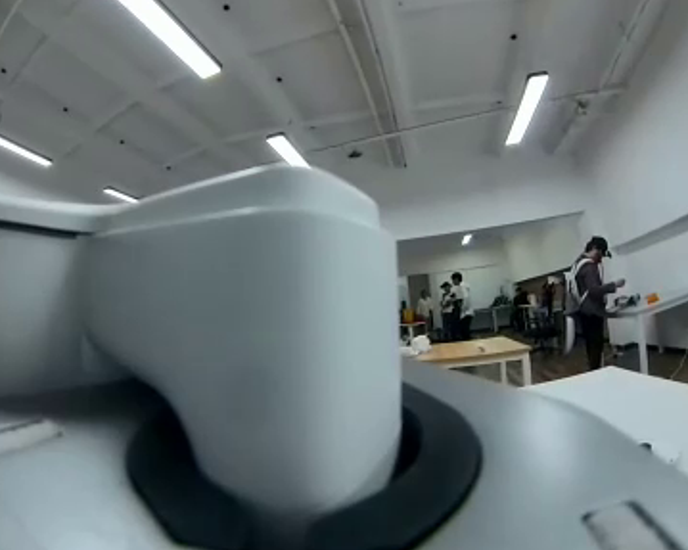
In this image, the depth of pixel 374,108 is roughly 2.82 meters.
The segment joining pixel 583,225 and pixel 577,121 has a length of 1.65 meters.
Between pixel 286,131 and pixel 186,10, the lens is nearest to pixel 186,10.
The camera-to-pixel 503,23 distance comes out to 1.71 meters.
